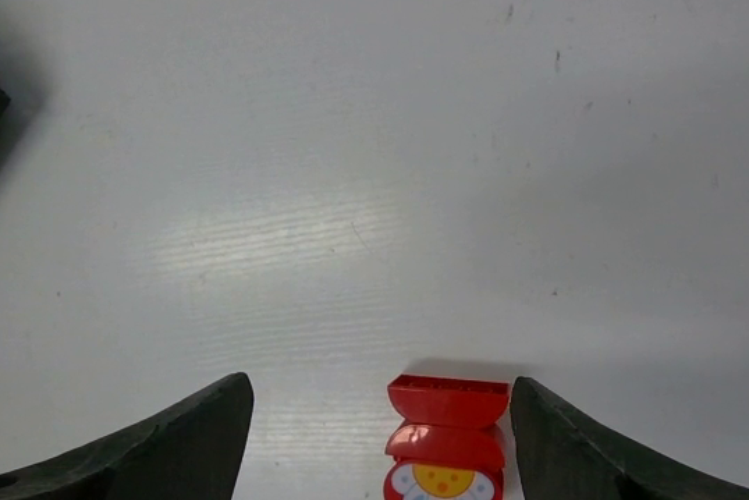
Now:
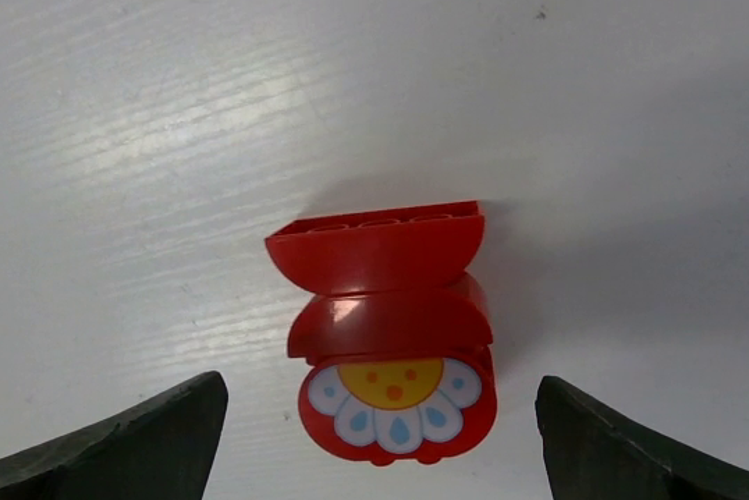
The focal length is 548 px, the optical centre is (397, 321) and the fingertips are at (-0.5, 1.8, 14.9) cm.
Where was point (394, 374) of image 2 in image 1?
[444, 475]
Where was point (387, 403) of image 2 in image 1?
[437, 492]
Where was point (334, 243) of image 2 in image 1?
[424, 394]
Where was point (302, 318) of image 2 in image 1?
[397, 433]
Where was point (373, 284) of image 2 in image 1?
[442, 421]
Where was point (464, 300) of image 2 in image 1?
[491, 439]
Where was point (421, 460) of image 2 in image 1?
out of view
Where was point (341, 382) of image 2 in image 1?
[413, 474]
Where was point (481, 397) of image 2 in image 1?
[492, 499]
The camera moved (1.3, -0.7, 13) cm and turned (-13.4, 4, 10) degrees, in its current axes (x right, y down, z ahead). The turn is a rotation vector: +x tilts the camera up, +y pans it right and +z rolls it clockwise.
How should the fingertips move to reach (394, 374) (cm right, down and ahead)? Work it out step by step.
In image 1: (444, 475)
Lens distortion: small, but there's too little parallax to triangulate reliably
Depth by eye ≈ 16.8 cm
Right of the camera = (x - centre x) · depth / focal length = (394 - 397) · 16.8 / 548 = -0.1 cm
Down from the camera = (y - centre y) · depth / focal length = (374 - 321) · 16.8 / 548 = 1.6 cm
Offset = (right, down, depth) - fingertips = (-0.1, 1.6, 16.8) - (-0.5, 1.8, 14.9) = (0.4, -0.2, 1.9) cm
Between the fingers? maybe
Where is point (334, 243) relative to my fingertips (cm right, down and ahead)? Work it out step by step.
In image 1: (424, 394)
Lens distortion: small
Without the rotation = (424, 394) rotated by (13.4, -4, -10) degrees = (387, 263)
Disparity in x = 387 - 334 = 53 px
Pixels from centre = 387 - 397 = -10 px
Depth = (focal length · move right - pixels from centre · move ahead) / disparity = (548 · 1.3 - (-10) · 13) / 53 = (712.4 - (-130)) / 53 = 842.4 / 53 = 15.9 cm
Right of the camera = (x - centre x) · depth / focal length = (334 - 397) · 15.9 / 548 = -1.8 cm
Down from the camera = (y - centre y) · depth / focal length = (243 - 321) · 15.9 / 548 = -2.3 cm
Offset = (right, down, depth) - fingertips = (-1.8, -2.3, 15.9) - (-0.5, 1.8, 14.9) = (-1.3, -4.1, 1.0) cm
Between the fingers? no
